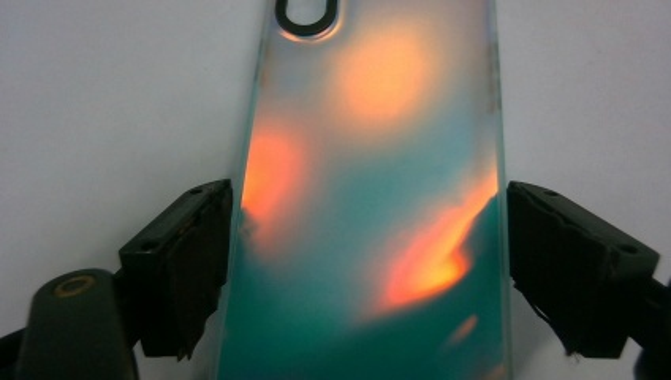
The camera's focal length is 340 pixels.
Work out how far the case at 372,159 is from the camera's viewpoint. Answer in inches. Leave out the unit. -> 3.5
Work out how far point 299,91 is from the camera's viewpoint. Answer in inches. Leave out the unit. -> 3.7
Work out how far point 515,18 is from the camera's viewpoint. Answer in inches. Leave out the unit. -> 4.8
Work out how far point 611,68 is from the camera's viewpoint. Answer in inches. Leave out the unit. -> 4.6
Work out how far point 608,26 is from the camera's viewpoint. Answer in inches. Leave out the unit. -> 4.8
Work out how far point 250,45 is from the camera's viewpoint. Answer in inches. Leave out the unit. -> 4.7
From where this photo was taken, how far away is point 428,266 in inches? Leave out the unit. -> 3.2
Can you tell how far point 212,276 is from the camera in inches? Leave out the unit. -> 3.0
